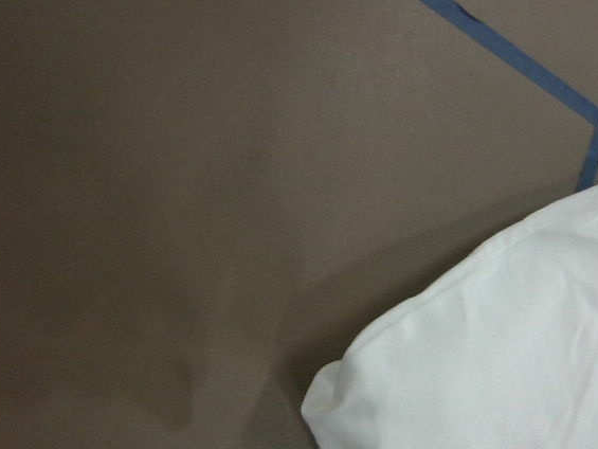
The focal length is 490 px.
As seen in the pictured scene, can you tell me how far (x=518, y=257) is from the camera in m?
0.216

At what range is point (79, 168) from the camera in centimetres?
16.3

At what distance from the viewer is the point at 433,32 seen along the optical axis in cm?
21.3

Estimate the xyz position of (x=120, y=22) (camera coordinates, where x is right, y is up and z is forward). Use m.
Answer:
(-0.062, 0.070, 0.168)

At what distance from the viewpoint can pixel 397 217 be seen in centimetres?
20.6

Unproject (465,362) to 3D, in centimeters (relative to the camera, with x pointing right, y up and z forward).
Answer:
(6.9, -5.7, 20.6)

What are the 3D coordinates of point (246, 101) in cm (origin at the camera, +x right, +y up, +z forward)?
(-2.0, 4.6, 18.2)

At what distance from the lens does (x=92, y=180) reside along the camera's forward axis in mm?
164

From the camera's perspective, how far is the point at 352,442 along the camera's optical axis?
18.8cm

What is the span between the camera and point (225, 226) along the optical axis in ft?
0.590

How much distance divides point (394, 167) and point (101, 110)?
0.375 feet

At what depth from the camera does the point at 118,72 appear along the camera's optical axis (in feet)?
0.550

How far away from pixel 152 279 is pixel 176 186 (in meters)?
0.033

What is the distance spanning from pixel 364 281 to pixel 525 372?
86 mm

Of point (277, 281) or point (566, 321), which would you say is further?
point (566, 321)

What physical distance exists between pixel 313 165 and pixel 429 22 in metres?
0.084

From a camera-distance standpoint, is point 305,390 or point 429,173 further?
point 429,173

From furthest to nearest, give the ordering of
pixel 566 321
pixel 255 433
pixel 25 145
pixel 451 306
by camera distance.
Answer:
1. pixel 566 321
2. pixel 451 306
3. pixel 255 433
4. pixel 25 145

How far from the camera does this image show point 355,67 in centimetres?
19.8

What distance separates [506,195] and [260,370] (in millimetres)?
134

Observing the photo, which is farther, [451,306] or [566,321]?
[566,321]

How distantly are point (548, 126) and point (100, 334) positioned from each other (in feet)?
0.706

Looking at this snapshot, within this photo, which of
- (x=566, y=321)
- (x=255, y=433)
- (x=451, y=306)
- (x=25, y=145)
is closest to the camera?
(x=25, y=145)
